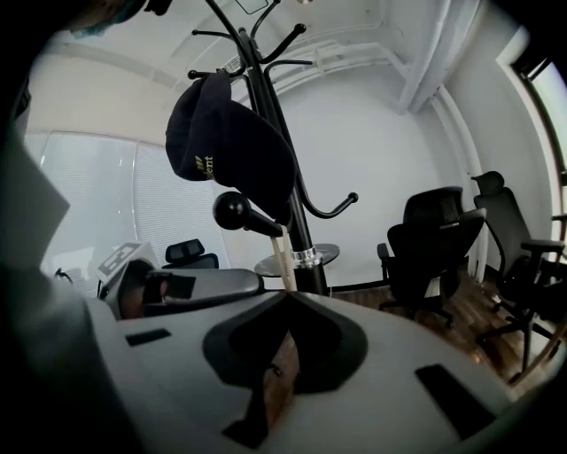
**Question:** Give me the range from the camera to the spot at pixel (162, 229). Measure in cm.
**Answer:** 117.2

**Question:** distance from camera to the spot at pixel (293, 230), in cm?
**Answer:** 18.8

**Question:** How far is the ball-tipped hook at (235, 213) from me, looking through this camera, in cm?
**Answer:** 6.6

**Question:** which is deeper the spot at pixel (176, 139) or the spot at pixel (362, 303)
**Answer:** spot at pixel (362, 303)

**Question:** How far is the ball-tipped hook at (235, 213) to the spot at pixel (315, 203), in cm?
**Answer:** 155.0

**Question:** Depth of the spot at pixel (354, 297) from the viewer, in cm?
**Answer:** 136.4

